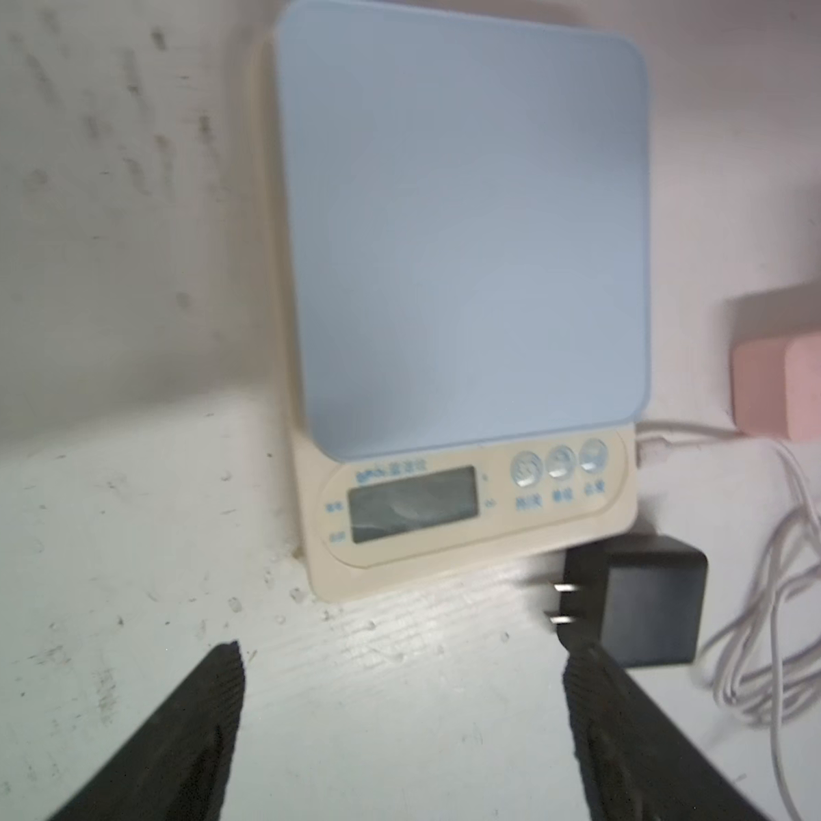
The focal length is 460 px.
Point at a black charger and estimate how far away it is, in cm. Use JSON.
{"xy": [633, 577], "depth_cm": 18.3}
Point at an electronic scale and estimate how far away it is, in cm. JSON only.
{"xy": [455, 135], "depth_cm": 14.2}
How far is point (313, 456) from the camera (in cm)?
15.1
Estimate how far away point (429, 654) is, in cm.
19.1
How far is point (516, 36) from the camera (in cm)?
14.5
